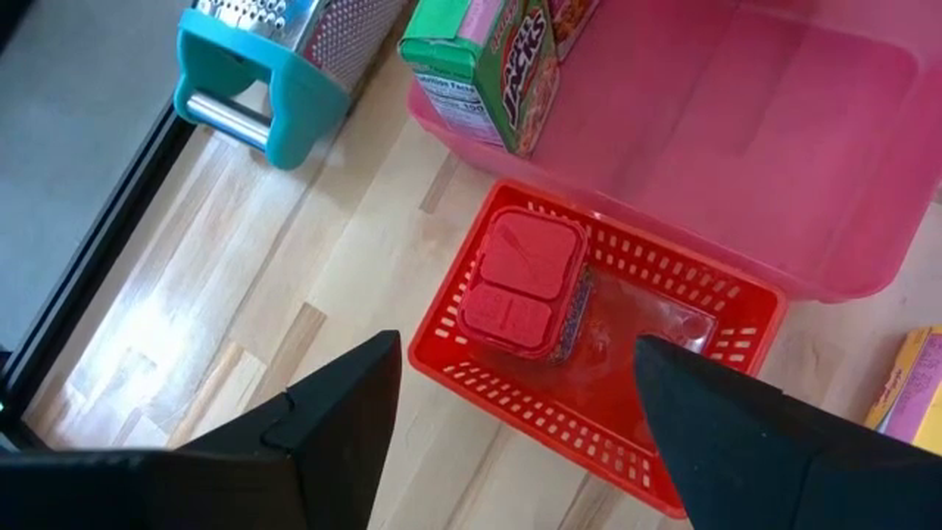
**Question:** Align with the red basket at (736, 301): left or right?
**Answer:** Hmm, right.

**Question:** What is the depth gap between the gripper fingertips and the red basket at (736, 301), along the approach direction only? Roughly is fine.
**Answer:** 5in forward.

